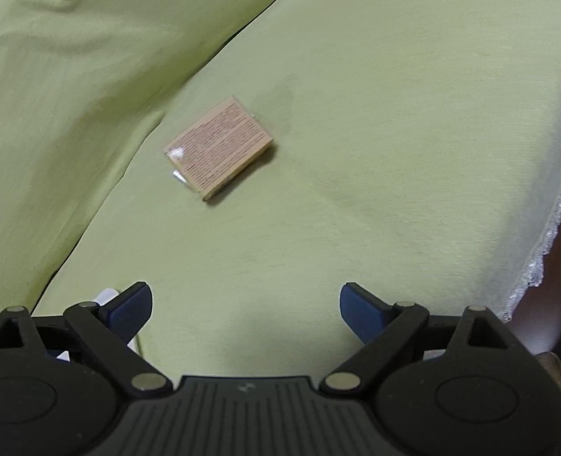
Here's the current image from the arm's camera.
- the point at 310,244 camera distance (cm): 29
- the point at 393,327 depth value (cm): 8
- front-most of the point at 113,165, the point at 42,75: point at 42,75
- further back: the point at 428,208 or the point at 179,1: point at 179,1
- the point at 77,204 distance from lens (cm): 57
